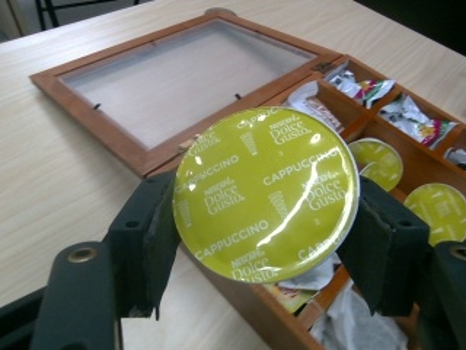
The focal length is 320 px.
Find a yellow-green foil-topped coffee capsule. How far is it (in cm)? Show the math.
Pixel: (265, 199)
Edges: (174, 195), (357, 195)
Span in pixels = 357 - 174 = 183 px
Real span ≈ 5.1 cm
Depth = focal length × real span / span in pixels = 320 × 5.1 / 183 = 8.9 cm
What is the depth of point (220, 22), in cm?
42.1
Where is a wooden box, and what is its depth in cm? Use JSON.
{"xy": [150, 155], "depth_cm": 22.6}
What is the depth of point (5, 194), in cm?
24.4
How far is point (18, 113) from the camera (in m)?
0.29
